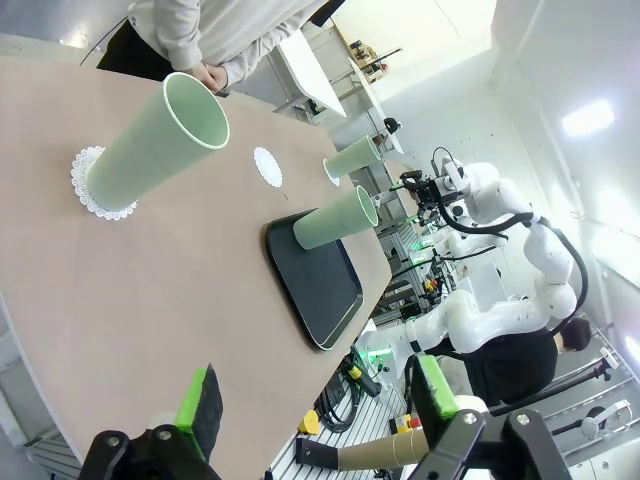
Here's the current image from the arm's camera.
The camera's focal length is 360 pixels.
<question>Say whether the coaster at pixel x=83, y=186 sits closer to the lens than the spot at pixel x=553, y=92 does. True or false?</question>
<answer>true</answer>
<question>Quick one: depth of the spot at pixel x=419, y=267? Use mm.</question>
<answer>~2766 mm</answer>
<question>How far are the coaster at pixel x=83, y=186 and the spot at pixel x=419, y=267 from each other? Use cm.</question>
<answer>~265.3 cm</answer>
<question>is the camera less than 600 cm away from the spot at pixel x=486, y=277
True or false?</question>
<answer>true</answer>
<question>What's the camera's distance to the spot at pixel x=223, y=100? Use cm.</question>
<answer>~68.4 cm</answer>
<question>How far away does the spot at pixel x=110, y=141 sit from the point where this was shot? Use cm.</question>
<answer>~38.9 cm</answer>
